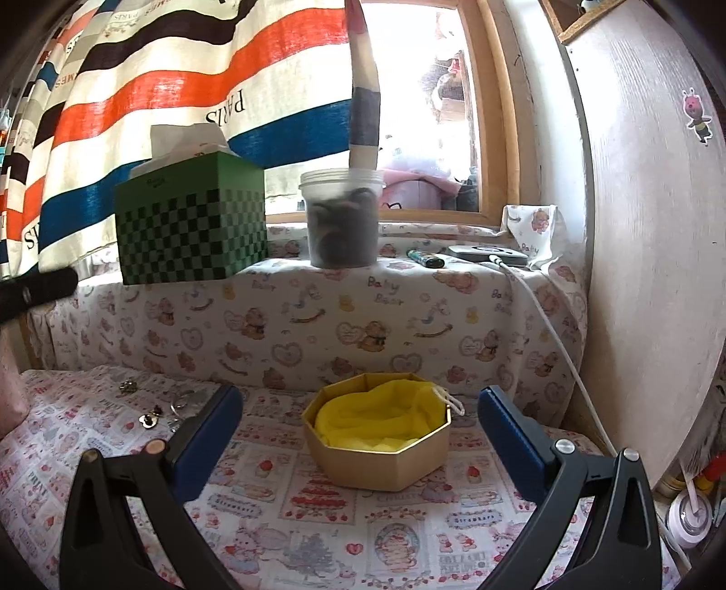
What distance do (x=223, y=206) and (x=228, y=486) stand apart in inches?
9.95

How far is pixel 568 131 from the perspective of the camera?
23.3cm

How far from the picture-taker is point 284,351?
0.976 ft

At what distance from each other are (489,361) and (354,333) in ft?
0.52

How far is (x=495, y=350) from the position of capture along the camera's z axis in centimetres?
28.7

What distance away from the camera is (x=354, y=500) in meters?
0.17

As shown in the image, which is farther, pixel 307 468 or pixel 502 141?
pixel 502 141

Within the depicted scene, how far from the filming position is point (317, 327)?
11.41 inches

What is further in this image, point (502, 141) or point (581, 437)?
point (502, 141)

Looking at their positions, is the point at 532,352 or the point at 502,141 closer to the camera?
the point at 532,352

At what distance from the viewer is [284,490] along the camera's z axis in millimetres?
172

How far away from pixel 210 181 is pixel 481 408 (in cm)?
28.1

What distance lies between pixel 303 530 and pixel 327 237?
263mm

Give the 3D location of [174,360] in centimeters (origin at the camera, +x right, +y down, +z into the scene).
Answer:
(-25.5, 7.4, 31.2)

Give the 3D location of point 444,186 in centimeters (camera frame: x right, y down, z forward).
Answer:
(14.5, -20.8, 43.8)

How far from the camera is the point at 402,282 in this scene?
26.6 cm

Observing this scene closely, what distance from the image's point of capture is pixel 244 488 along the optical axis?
16.8 cm
